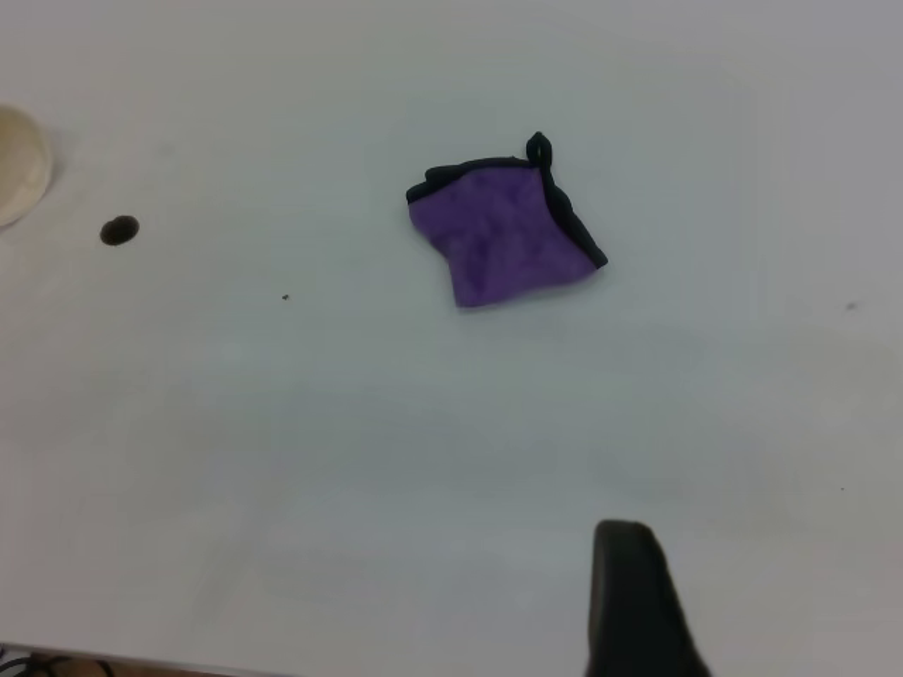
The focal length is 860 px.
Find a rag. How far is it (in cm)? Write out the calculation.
Pixel: (504, 234)
Edges: (442, 255), (565, 194)
Apparent size = √((565 - 442)² + (255 - 194)²) = 137 px
Real size ≈ 9.8 cm
Depth = focal length · real size / apparent size = 860 · 9.8 / 137 = 61.5 cm
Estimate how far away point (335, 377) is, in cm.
55.3
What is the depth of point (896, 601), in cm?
45.1
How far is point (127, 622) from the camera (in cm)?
47.9
